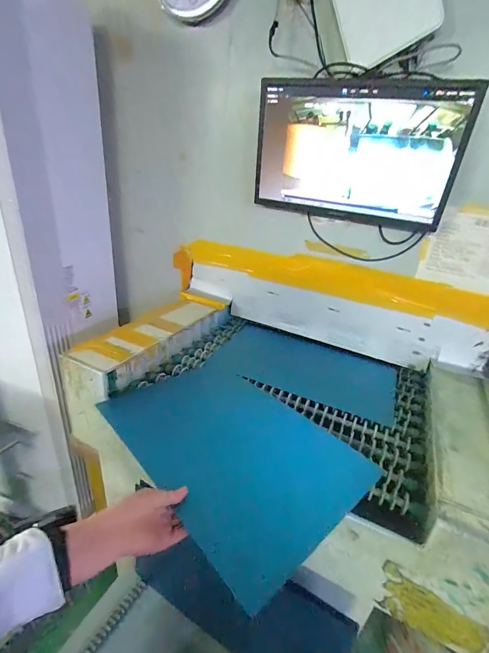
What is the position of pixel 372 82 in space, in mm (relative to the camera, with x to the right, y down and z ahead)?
(279, -529, 717)

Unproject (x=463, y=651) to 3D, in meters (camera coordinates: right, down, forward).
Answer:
(0.368, 0.546, 0.532)

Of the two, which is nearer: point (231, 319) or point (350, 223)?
point (350, 223)

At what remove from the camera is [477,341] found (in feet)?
2.867

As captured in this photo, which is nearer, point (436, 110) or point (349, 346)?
point (436, 110)

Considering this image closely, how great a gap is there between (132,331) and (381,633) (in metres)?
1.318

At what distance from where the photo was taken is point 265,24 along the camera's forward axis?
89.6 cm

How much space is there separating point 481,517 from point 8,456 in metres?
1.495

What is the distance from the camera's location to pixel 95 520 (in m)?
0.431

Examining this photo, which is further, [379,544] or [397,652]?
[397,652]

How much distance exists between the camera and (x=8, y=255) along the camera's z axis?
0.990m

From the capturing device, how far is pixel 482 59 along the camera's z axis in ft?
2.162

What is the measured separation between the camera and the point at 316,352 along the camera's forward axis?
111.6 centimetres

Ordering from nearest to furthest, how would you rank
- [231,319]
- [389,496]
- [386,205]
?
[389,496], [386,205], [231,319]

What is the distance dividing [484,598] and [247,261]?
0.978m

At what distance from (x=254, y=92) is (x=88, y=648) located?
1672mm

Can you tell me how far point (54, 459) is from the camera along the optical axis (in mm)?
1278

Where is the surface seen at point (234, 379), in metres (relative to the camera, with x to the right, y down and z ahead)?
(-0.025, 0.147, 0.893)

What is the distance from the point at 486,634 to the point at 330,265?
0.853 m

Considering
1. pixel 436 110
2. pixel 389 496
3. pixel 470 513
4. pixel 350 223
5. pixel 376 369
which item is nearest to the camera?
pixel 470 513

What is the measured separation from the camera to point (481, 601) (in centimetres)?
48.6

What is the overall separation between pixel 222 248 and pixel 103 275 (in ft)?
1.353

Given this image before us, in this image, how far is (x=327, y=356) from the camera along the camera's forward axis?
43.24 inches
